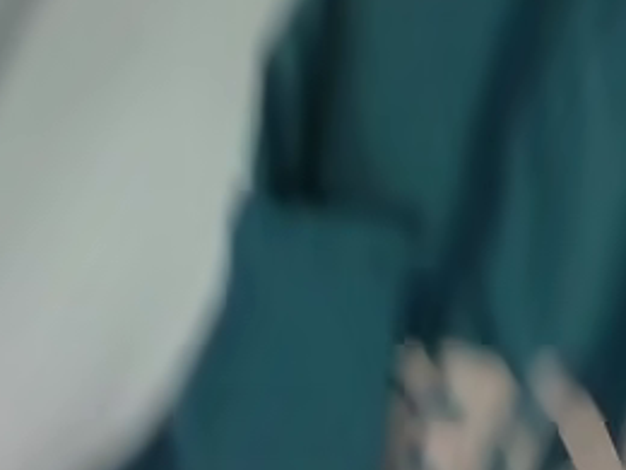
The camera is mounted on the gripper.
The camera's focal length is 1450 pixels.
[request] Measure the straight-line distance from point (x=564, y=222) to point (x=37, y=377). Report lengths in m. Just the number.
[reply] 0.337
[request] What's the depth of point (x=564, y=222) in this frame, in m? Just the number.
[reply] 0.423
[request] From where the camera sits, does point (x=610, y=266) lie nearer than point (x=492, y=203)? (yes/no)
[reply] yes
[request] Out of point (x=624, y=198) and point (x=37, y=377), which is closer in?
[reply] point (x=624, y=198)
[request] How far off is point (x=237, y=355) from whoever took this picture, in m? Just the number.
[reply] 0.506
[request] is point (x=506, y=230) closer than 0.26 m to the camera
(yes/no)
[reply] no
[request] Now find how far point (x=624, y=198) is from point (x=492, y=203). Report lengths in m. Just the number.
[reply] 0.065
